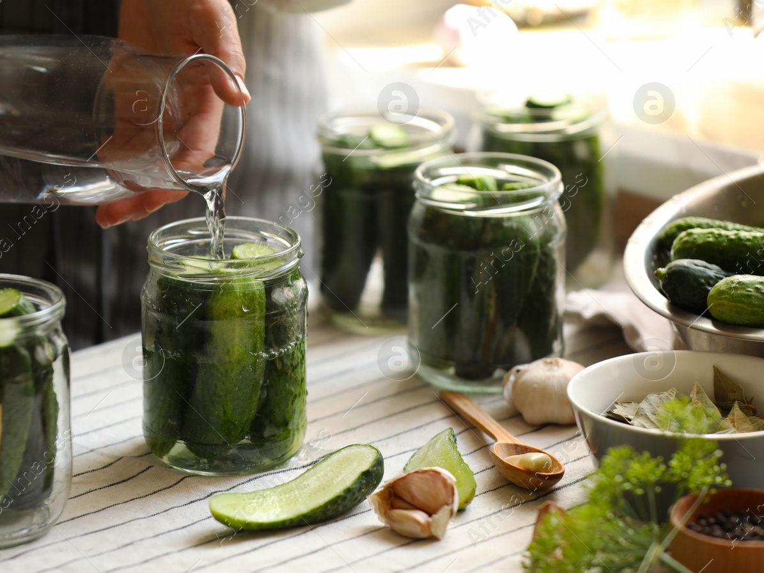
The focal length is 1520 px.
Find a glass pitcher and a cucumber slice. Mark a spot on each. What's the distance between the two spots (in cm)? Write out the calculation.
Glass pitcher: pixel (20, 117), depth: about 93.1 cm
Cucumber slice: pixel (306, 492), depth: about 85.4 cm
Gap across the image: about 27.6 cm
Depth gap = 93.1 - 85.4 = 7.7 cm
Total distance = sqrt(gap across the image^2 + depth gap^2) = sqrt(27.6^2 + 7.7^2) = 28.7 cm
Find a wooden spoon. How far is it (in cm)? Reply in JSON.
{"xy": [504, 445], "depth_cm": 90.5}
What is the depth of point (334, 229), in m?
1.138
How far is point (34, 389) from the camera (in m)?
0.801
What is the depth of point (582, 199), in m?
1.159
